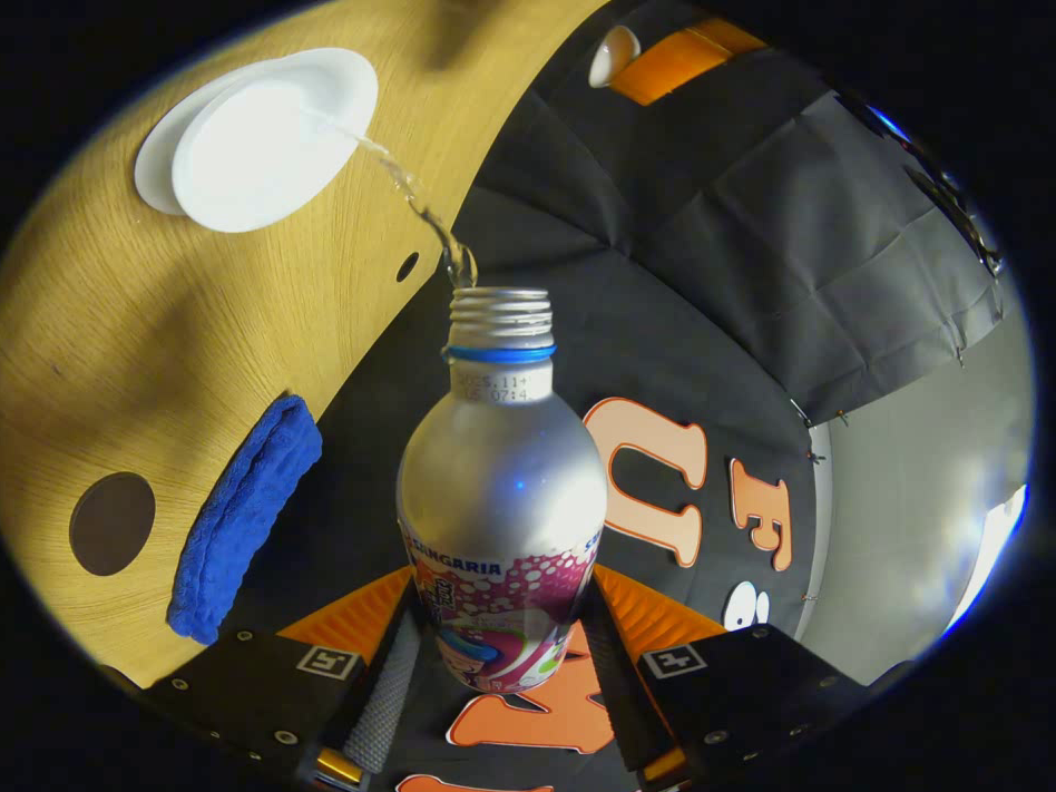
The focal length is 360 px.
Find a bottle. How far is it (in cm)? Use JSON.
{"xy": [500, 490], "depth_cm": 8.2}
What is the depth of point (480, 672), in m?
0.109
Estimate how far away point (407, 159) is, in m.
0.264
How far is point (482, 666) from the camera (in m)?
0.106
